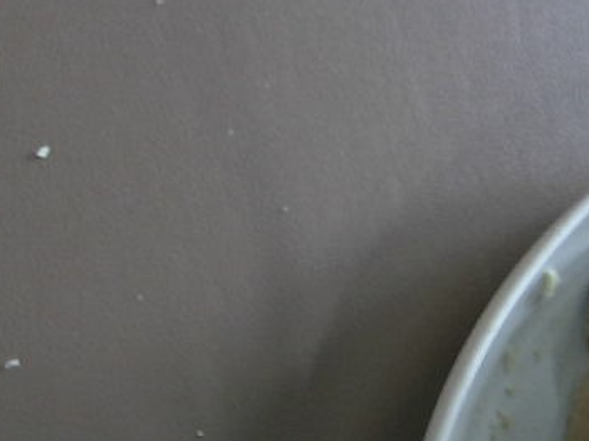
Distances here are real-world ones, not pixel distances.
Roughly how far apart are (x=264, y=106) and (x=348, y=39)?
0.022 m

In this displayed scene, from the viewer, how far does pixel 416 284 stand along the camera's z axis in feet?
0.532

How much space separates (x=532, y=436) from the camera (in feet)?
0.538

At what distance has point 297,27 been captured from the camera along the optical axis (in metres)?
0.154

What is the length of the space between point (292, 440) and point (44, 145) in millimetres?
74

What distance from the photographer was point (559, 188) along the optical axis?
0.171m

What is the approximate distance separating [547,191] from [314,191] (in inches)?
2.11

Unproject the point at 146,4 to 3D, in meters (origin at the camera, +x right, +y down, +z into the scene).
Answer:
(-0.028, -0.041, 0.146)

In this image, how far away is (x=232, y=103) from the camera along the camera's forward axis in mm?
151

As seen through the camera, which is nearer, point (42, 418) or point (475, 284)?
point (42, 418)

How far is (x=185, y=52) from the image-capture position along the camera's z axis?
0.149 metres

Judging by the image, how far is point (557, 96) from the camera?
170 mm

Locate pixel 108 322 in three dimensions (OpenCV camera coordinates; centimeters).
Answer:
(-3.4, 1.9, 14.7)

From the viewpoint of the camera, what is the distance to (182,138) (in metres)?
0.149

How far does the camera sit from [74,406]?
0.477 ft

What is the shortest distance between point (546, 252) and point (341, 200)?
0.148ft

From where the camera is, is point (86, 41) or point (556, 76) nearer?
point (86, 41)

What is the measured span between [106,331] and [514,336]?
8.2 centimetres

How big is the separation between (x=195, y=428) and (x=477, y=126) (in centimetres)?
8.4

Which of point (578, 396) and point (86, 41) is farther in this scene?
point (578, 396)

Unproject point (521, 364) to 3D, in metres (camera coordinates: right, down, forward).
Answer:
(0.048, 0.030, 0.163)
